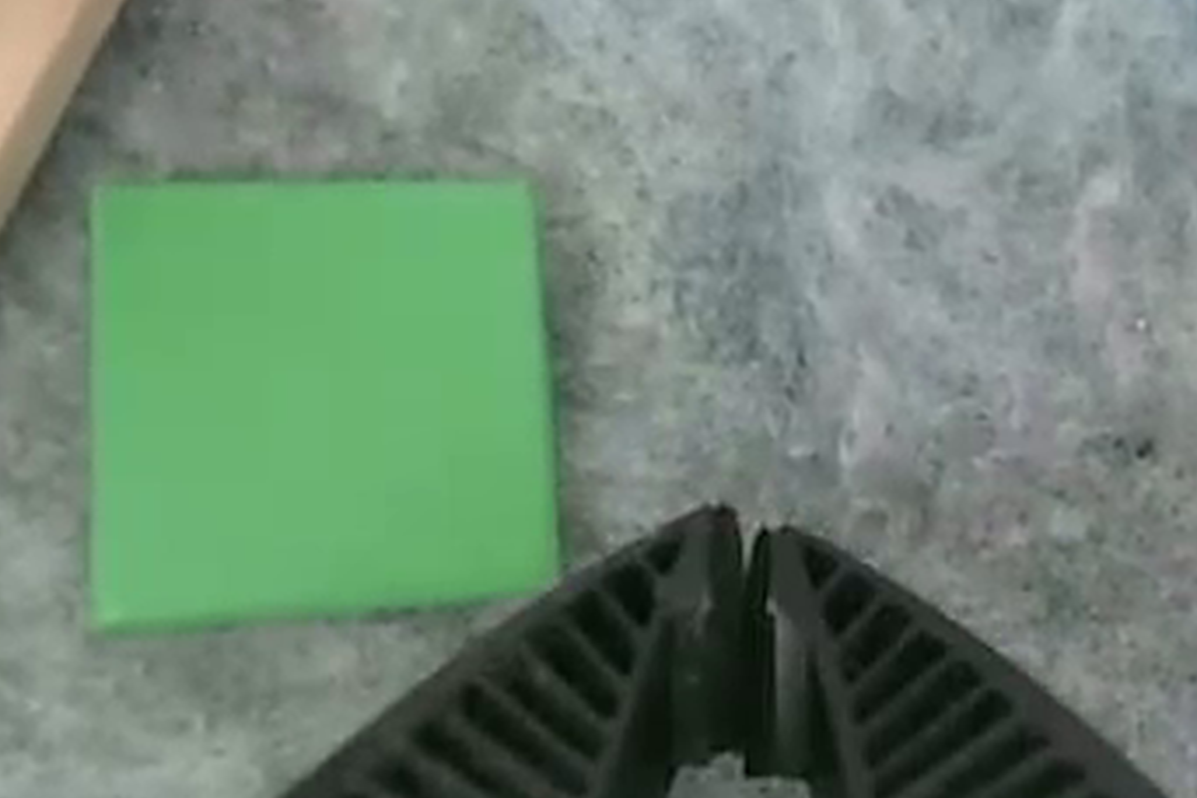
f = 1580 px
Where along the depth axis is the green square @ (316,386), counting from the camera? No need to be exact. 13 centimetres
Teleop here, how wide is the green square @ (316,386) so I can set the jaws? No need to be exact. 4 centimetres
